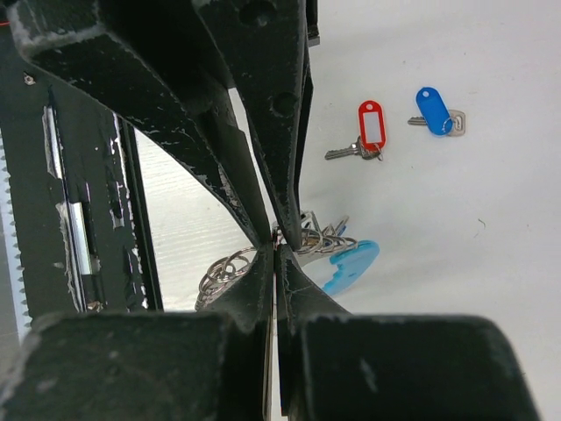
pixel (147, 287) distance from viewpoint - 12.6 in
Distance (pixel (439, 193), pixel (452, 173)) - 0.9 in
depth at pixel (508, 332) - 12.0 in
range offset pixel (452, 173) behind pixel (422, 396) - 11.2 in
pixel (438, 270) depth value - 12.2 in
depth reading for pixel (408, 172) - 12.5 in
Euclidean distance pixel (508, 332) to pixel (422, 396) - 13.8 in
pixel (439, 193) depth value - 12.4 in
